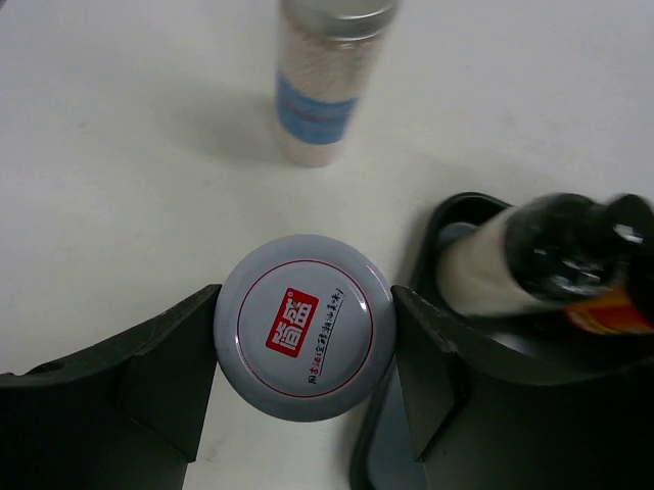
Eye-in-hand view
Looking through the camera, the surface at (158, 107) is about 0.310 meters away.
Along the optical axis, the surface at (382, 155) is offset behind the surface at (83, 286) by 0.052 meters.
In the comparison between the surface at (93, 96) and the surface at (123, 387), the closer to the camera is the surface at (123, 387).
Looking through the camera, the surface at (477, 181) is about 0.329 meters away.
The distance between the lens and the surface at (302, 168) is 0.312 meters.
